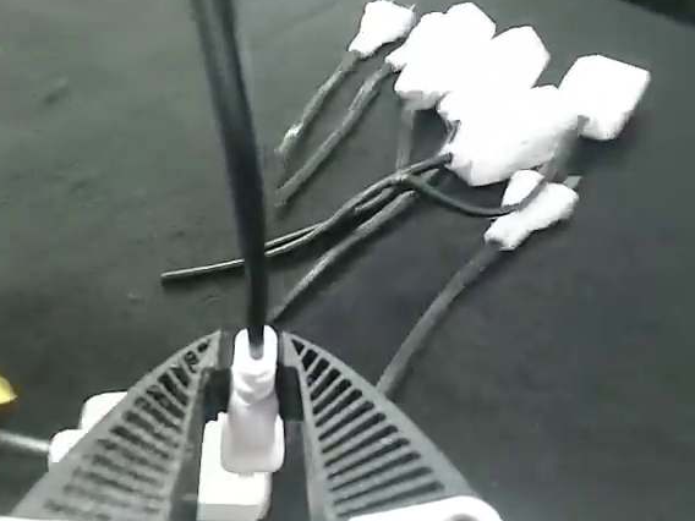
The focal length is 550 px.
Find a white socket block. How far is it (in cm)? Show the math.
Position in the image: (603, 87)
Endpoints: (565, 76), (632, 112)
Size in the image = sqrt((632 - 565)^2 + (112 - 76)^2) = 76 px
Actual size: about 3.5 cm
Distance from the camera = focal length * actual size / size in the image = 550 * 3.5 / 76 = 25.3 cm
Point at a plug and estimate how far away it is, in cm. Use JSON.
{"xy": [554, 203], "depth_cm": 22.7}
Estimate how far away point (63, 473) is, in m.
0.085
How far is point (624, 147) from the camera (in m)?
0.263
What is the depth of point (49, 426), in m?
0.168
